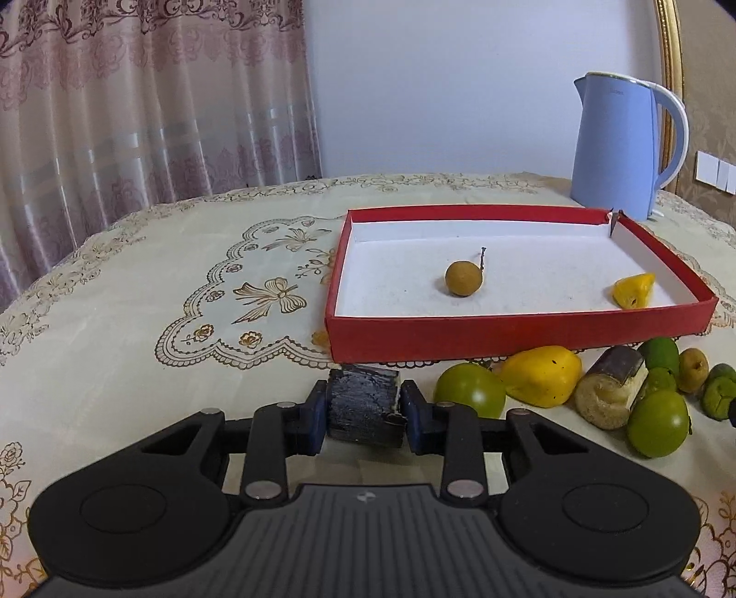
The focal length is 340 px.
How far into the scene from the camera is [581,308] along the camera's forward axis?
0.23 m

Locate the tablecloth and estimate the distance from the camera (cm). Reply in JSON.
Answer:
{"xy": [138, 331], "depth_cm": 24.7}

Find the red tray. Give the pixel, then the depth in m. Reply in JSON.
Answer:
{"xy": [520, 334], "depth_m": 0.182}

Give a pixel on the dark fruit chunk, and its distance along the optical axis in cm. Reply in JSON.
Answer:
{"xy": [362, 410], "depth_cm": 12.8}

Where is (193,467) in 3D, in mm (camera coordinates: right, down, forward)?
(-38, 36, 63)

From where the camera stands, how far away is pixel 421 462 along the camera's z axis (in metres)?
0.14

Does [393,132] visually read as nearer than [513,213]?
No

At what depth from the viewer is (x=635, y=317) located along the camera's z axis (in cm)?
17.2

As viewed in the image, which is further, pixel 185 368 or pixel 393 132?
pixel 393 132

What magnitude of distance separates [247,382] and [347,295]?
0.350 feet

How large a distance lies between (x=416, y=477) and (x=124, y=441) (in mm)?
163

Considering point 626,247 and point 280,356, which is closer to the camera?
point 280,356

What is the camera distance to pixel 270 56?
965mm

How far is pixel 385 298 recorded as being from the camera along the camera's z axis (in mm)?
258

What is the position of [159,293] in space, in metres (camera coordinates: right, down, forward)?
(-0.205, -0.012, 0.299)

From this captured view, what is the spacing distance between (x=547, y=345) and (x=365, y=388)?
0.406ft

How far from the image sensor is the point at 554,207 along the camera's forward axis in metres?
0.33

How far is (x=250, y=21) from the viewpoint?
84.9cm

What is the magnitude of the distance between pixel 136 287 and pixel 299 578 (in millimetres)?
370

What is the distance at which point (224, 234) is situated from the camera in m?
0.42
